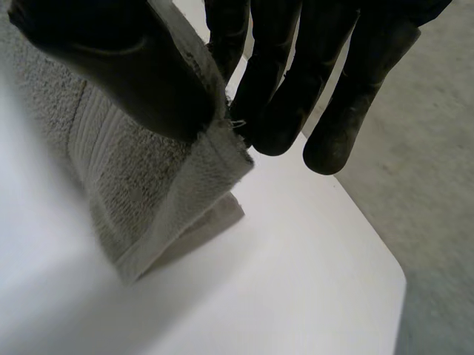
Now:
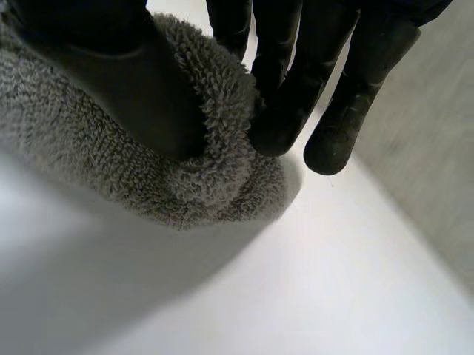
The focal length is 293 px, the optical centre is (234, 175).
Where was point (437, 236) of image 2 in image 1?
[351, 178]
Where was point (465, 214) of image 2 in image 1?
[370, 159]
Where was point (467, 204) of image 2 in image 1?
[371, 152]
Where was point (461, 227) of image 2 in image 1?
[367, 170]
